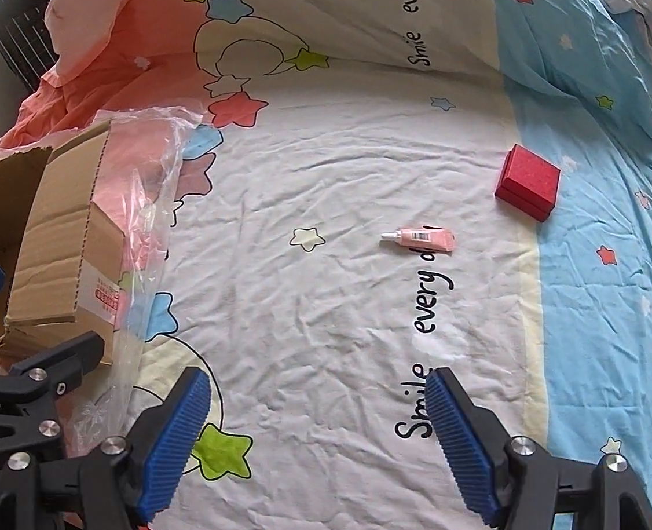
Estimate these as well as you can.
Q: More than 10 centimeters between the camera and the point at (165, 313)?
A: Yes.
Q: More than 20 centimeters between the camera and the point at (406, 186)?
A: Yes.
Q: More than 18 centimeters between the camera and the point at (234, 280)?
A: Yes.
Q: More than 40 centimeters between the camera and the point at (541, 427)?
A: No.
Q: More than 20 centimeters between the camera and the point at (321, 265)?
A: Yes.
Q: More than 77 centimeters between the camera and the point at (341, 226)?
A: No.
